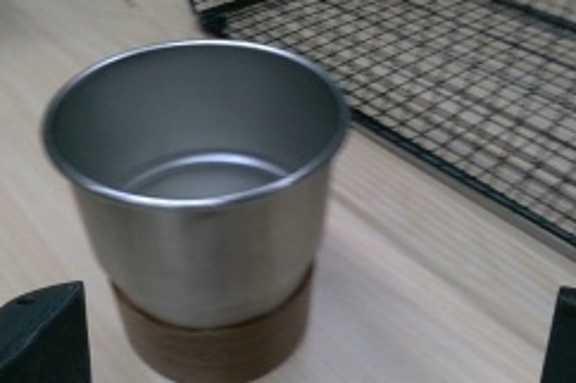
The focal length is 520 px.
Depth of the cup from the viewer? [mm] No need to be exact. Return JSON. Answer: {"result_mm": 111}
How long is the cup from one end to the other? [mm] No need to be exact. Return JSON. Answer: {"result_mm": 107}
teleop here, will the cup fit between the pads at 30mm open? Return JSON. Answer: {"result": false}
